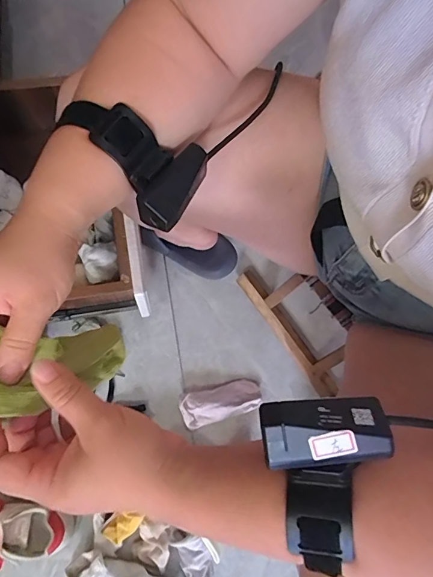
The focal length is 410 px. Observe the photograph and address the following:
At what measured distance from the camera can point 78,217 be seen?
0.964 ft

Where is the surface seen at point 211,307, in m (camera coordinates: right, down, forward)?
(-0.009, 0.039, 0.833)

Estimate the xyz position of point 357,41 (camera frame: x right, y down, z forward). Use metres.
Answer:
(0.078, -0.137, 0.225)

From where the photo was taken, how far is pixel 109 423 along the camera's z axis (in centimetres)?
24.8

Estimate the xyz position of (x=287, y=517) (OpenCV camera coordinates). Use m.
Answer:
(0.040, 0.128, 0.227)

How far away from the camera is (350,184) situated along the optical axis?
0.934ft

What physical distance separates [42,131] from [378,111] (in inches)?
27.66

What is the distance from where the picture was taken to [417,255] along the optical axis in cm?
24.9

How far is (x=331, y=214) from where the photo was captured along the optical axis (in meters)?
0.382

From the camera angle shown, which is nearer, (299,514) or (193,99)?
(299,514)

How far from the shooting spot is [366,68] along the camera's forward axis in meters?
0.226

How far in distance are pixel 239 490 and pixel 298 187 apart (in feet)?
0.935

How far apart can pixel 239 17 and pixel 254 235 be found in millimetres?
218

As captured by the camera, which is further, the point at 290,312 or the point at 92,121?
the point at 290,312

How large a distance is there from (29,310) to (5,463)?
0.306ft

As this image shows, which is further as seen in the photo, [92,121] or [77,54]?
[77,54]

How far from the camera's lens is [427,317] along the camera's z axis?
353mm

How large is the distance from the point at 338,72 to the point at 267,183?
0.152 metres

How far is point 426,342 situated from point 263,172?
0.218 metres

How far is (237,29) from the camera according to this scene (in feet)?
0.937

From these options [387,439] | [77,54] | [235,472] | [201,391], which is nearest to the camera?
[387,439]

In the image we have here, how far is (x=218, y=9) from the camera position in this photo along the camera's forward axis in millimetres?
274

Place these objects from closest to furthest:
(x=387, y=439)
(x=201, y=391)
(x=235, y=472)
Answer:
(x=387, y=439) < (x=235, y=472) < (x=201, y=391)
